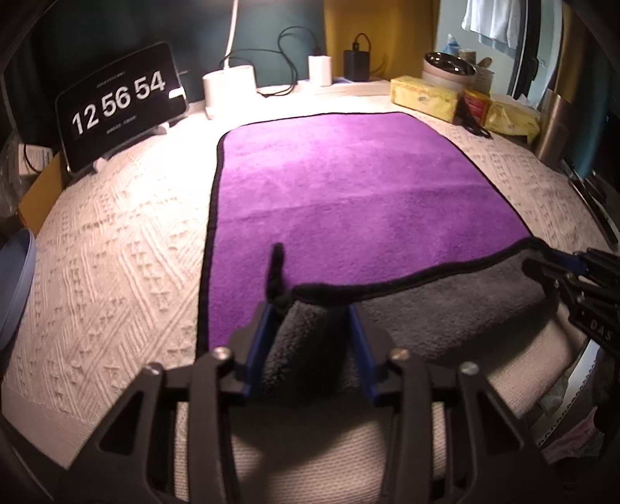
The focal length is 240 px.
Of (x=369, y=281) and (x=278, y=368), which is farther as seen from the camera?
(x=369, y=281)

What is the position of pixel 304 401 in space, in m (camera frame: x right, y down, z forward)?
(-0.002, 0.073, 0.099)

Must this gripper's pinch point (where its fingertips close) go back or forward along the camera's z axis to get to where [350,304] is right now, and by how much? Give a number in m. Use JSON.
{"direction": "back", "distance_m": 0.019}

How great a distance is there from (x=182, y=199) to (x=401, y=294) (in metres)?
0.20

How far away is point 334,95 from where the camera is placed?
0.36m

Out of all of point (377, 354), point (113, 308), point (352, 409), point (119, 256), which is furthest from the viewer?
point (119, 256)

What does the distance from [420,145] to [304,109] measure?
184 mm

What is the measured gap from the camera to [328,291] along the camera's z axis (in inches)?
4.29

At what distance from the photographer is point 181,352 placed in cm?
11.7

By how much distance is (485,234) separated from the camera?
0.524 ft

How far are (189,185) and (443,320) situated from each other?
0.24 m

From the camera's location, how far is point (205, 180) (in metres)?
0.21

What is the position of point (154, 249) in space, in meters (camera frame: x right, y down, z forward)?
(-0.124, -0.001, 0.163)

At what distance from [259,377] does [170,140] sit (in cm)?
35.1

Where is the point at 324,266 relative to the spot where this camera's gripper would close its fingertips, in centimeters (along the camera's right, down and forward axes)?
(1.0, -2.5, 1.7)

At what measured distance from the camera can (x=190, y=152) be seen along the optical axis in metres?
0.26

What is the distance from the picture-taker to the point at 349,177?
20.2cm

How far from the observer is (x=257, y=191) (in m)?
0.19

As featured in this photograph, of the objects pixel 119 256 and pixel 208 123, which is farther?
pixel 208 123

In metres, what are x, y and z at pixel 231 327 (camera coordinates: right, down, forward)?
(-0.043, 0.043, 0.125)

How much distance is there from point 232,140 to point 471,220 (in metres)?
0.27

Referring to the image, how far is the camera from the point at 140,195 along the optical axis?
20.7 cm

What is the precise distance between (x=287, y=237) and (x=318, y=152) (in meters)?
0.12

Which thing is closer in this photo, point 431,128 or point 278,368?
point 278,368

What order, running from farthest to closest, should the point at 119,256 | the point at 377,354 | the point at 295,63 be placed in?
the point at 295,63, the point at 119,256, the point at 377,354

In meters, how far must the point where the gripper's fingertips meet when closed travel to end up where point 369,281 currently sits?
0.04

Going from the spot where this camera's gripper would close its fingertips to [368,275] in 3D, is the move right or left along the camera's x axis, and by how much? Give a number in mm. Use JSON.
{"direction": "right", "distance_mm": 37}
